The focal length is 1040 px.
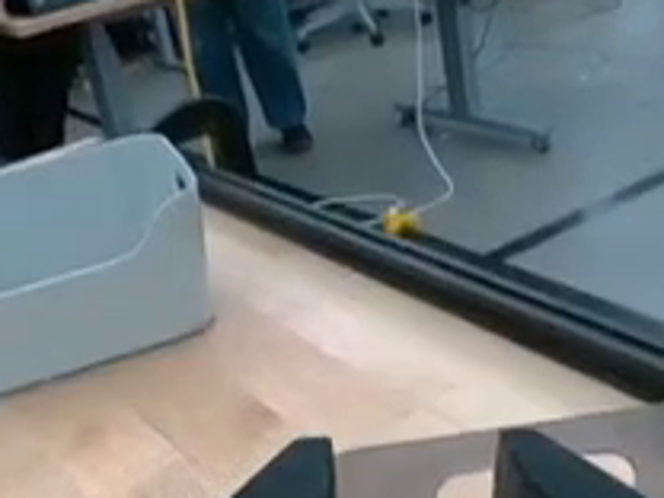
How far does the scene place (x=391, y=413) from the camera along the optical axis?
1.499 ft

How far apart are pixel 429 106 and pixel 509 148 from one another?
0.453m

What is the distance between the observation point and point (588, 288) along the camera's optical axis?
2.301m

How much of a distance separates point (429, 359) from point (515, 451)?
15.63 inches

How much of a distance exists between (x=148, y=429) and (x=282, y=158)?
120.27 inches

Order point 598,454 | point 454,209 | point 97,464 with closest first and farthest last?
point 598,454 → point 97,464 → point 454,209

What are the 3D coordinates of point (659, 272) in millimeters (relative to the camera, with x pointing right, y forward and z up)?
(723, 2306, -55)

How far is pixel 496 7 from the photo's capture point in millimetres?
4805

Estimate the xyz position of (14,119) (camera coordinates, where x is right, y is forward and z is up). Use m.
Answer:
(-0.757, 2.460, 0.305)

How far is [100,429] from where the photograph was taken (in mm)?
492

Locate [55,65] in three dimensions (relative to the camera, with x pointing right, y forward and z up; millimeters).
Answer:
(-666, 2494, 439)

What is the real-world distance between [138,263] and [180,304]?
0.113 feet

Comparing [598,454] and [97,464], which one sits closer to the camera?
[598,454]

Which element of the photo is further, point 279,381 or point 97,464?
point 279,381

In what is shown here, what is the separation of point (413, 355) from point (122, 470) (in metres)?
0.148

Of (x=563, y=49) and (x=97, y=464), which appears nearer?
(x=97, y=464)

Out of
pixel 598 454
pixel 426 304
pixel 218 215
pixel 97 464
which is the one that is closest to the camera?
pixel 598 454

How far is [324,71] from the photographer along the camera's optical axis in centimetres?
447.8

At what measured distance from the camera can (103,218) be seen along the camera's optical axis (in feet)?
2.120

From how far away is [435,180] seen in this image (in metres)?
3.060

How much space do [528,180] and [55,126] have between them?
4.229 ft

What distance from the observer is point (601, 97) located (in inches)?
136.25

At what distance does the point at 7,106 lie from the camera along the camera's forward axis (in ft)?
8.026
